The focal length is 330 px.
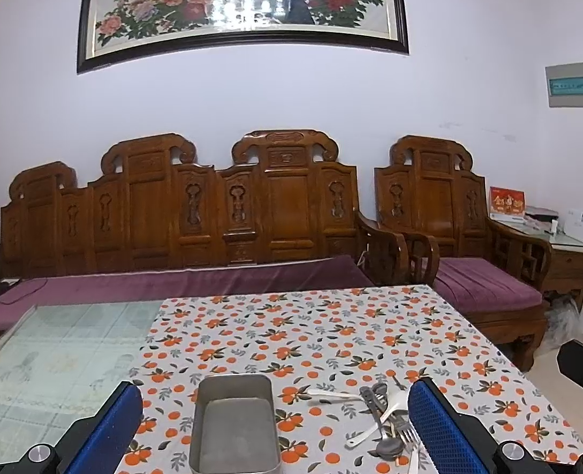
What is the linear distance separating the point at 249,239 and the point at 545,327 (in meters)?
1.518

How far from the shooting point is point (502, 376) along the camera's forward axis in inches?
21.52

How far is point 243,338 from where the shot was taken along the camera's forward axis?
2.395ft

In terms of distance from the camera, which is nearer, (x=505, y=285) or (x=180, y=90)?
(x=505, y=285)

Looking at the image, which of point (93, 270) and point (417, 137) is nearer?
point (93, 270)

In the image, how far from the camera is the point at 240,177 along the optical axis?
1592 millimetres

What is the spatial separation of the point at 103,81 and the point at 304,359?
174.2 centimetres

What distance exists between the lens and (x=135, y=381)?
555 millimetres

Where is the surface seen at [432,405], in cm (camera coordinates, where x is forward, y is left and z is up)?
(8.9, -4.7, -5.2)

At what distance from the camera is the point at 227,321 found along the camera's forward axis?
808mm

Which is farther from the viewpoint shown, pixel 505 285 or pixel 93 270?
pixel 93 270

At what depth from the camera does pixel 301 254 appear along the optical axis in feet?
5.258

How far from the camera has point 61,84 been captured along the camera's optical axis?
1.414m

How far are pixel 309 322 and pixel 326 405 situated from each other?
0.298m

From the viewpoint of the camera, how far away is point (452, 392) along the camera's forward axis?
520 mm

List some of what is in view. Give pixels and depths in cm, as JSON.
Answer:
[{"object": "long carved wooden sofa", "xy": [190, 226], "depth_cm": 156.5}]

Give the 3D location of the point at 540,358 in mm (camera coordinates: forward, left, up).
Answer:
(1308, -1359, -579)

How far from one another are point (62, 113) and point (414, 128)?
6.421 ft
